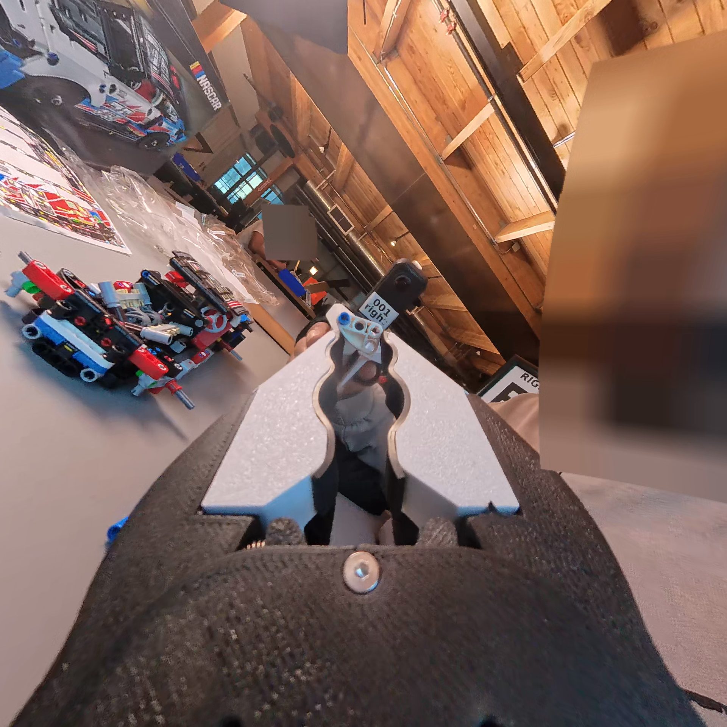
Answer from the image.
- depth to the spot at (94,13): 34.2 cm.
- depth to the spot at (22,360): 15.0 cm.
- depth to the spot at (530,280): 425.6 cm.
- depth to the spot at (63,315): 16.0 cm.
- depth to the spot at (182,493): 6.6 cm.
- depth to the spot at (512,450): 7.7 cm.
